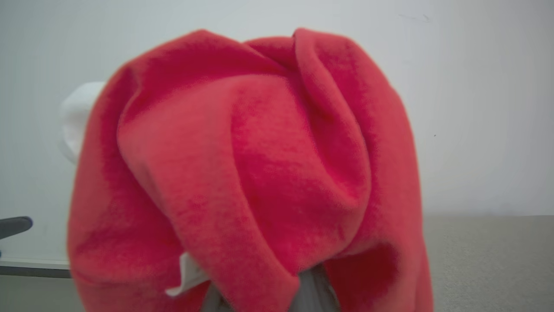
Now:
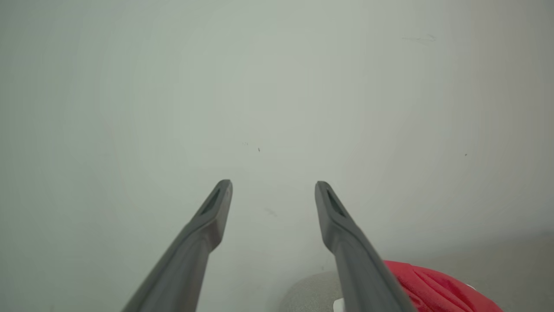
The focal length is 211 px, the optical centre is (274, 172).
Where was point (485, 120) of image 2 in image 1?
[457, 106]
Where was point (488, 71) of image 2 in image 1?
[470, 60]
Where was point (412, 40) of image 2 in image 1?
[405, 17]
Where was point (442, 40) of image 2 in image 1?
[434, 21]
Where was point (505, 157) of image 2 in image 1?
[468, 143]
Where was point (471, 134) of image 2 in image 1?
[442, 116]
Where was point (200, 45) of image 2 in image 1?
out of view
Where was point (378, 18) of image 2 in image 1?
out of view
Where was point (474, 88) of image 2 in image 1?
[453, 74]
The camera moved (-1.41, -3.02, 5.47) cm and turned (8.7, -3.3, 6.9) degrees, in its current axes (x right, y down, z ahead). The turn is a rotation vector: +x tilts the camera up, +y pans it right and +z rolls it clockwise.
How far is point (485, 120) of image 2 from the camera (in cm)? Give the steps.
Same point in image 1: (457, 106)
Lens distortion: too large to triangulate
Depth: about 50.0 cm
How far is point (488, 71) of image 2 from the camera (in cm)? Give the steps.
Same point in image 1: (470, 60)
Lens distortion: too large to triangulate
Depth: about 47.7 cm
